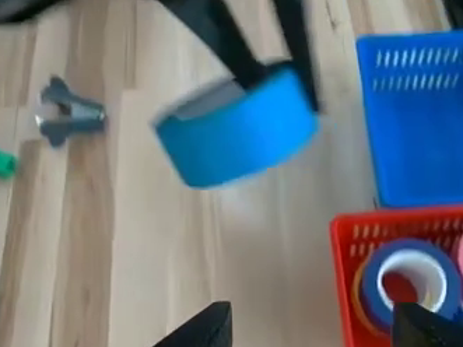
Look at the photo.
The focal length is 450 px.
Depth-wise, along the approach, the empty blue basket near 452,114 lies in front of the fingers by 12.3 in.
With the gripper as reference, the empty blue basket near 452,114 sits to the right.
